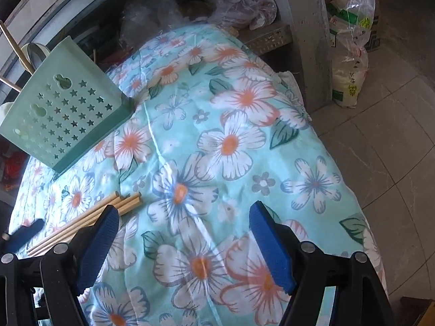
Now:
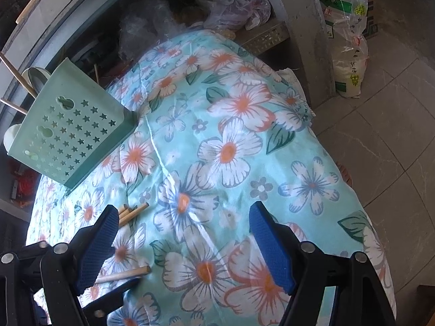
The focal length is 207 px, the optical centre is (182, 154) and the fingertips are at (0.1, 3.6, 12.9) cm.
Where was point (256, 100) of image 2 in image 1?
[261, 95]
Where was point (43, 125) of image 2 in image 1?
[37, 103]
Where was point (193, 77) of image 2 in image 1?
[196, 68]
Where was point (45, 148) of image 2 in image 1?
[37, 128]
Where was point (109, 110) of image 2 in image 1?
[107, 93]
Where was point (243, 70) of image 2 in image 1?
[248, 66]
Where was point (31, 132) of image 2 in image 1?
[24, 110]
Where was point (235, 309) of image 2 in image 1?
[231, 308]
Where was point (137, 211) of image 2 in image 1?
[130, 199]
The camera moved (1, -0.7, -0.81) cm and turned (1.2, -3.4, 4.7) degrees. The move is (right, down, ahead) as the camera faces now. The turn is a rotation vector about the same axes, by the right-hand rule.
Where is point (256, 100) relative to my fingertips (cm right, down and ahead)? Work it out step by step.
Match in image 1: (261, 95)
Lens distortion: small
Corrected for the turn = (261, 95) rotated by (-1.2, 3.4, -4.7) degrees = (270, 91)
Disparity in x = 270 − 256 = 14 px
Pixels from centre = 270 − 182 = 88 px
Depth = (focal length × move right − pixels from centre × move ahead) / disparity = (207 × 1 − 88 × (-0.81)) / 14 = (207 − (-71.28)) / 14 = 278.28 / 14 = 19.9 cm
Right of the camera ≈ 7.7 cm
Down from the camera ≈ -5.6 cm
Offset = (right, down, depth) − fingertips = (7.7, -5.6, 19.9) − (0.1, 3.6, 12.9) = (7.6, -9.2, 7.0) cm
Between the fingers? no
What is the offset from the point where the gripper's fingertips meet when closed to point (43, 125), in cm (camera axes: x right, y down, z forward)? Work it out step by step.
Match in image 1: (37, 103)
Lens distortion: too large to triangulate
Estimated depth ≈ 24.4 cm
Right of the camera ≈ -19.7 cm
Down from the camera ≈ -4.1 cm
Offset = (right, down, depth) − fingertips = (-19.7, -4.1, 24.4) − (0.1, 3.6, 12.9) = (-19.8, -7.7, 11.5) cm
Between the fingers? no
